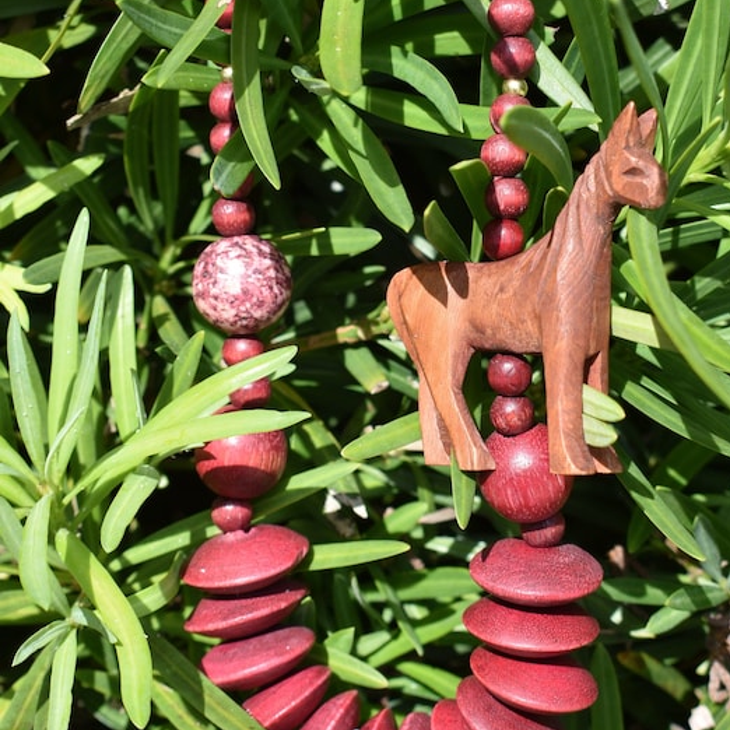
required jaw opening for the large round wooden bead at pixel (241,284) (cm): 2.1
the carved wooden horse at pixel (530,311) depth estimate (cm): 30.0
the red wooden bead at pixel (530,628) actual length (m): 0.028
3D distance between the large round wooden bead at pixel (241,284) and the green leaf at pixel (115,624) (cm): 7.5
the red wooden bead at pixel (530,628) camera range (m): 0.316
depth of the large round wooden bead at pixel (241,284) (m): 0.324
